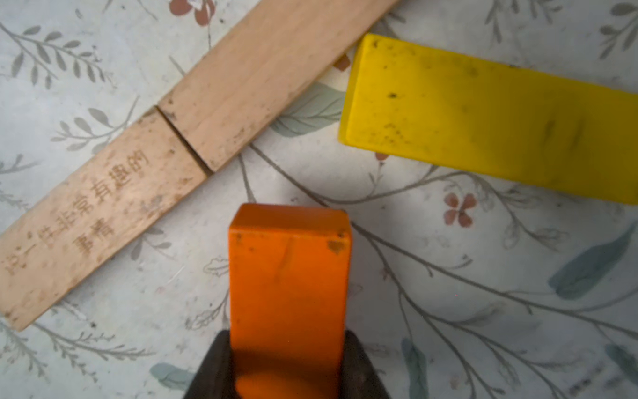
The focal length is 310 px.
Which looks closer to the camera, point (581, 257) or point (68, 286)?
point (68, 286)

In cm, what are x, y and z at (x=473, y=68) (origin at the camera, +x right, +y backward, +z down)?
(4.2, -9.0, -3.4)

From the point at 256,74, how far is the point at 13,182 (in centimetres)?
9.0

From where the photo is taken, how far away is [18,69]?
8.9cm

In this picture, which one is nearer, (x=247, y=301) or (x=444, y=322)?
(x=247, y=301)

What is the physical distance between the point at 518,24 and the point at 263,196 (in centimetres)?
9.7

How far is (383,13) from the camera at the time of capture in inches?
3.29

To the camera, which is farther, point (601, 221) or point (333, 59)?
point (601, 221)

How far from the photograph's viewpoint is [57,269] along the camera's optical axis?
0.09 meters

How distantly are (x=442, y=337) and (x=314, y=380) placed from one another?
0.06 m

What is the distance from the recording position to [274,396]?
0.09 metres

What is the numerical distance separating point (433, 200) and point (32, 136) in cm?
13.5

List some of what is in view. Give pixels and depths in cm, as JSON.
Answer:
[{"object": "yellow block", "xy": [501, 119], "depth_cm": 9.3}, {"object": "orange block", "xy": [288, 284], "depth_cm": 8.0}]

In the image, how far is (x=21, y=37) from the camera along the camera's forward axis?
0.09 meters

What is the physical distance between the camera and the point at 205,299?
11.1 cm

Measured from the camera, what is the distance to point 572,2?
0.10m

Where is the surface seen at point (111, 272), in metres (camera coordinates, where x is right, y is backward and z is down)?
(-0.073, -0.106, 0.024)

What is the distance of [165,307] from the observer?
0.362 ft
